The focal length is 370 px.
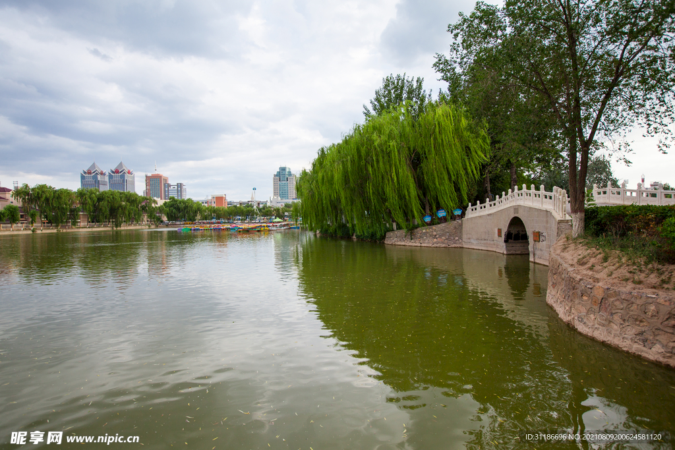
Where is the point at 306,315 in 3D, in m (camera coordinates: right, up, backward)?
(-0.70, -2.05, -8.36)

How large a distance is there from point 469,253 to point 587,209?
31.7 feet

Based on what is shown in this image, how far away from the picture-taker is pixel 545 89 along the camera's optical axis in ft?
33.0

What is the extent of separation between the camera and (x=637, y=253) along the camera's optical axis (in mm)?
6332

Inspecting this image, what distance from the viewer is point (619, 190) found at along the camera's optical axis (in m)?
14.2

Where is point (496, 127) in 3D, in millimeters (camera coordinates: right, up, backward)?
(5798, 3553, -13383)

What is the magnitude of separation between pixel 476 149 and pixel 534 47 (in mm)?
12587

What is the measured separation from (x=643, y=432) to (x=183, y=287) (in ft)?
37.4

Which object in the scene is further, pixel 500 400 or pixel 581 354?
pixel 581 354

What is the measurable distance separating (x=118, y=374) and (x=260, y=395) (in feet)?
7.38

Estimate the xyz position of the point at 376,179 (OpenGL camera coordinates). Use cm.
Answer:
(257, 298, -2411)

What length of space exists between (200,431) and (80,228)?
78.3 m

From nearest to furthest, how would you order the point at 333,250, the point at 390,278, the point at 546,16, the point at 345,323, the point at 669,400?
the point at 669,400 < the point at 345,323 < the point at 546,16 < the point at 390,278 < the point at 333,250

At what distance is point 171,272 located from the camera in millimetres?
15180

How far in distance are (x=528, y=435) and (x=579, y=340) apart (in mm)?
3433

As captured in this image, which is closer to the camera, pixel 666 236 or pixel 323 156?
pixel 666 236

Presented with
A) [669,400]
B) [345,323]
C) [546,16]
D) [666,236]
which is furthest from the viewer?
[546,16]

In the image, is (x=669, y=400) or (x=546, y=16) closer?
(x=669, y=400)

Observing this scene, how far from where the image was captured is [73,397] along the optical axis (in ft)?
15.2

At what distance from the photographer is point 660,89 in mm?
9047

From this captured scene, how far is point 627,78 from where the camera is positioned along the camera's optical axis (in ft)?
30.6

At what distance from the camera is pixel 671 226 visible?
5531mm

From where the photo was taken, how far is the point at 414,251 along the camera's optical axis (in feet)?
72.3
